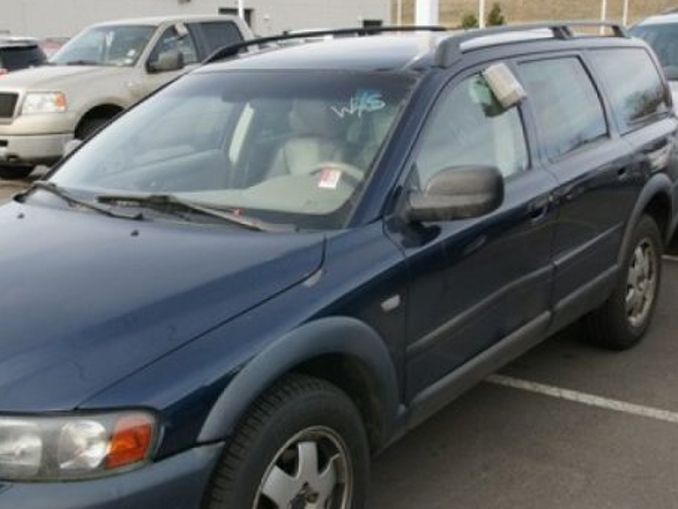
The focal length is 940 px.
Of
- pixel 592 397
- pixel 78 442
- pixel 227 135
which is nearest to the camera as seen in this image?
pixel 78 442

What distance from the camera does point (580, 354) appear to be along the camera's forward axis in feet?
17.5

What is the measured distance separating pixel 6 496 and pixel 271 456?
751 millimetres

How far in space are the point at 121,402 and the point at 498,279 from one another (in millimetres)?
1935

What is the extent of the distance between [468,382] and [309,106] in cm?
127

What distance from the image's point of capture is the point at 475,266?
368 centimetres

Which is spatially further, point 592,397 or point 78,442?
point 592,397

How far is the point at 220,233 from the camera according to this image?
318 cm

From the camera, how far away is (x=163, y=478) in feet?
7.81

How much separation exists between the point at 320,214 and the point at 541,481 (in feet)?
4.89

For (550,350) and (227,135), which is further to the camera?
(550,350)

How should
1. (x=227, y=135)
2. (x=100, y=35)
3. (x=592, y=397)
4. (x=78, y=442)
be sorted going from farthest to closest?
(x=100, y=35) → (x=592, y=397) → (x=227, y=135) → (x=78, y=442)

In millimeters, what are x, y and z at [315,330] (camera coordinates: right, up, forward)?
(-71, -231, 2832)

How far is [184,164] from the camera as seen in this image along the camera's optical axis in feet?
12.6

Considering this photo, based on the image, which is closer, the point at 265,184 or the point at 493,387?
the point at 265,184

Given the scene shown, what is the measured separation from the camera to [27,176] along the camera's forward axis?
12.7 m

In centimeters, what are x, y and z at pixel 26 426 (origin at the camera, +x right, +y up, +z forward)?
(-79, -44, 231)

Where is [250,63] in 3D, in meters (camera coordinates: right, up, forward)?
(-0.40, 0.86, 4.26)

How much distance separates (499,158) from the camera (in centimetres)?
402

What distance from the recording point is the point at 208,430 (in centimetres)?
248

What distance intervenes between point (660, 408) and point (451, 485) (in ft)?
4.47

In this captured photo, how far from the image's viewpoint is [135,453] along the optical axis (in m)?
2.35

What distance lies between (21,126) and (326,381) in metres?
8.67
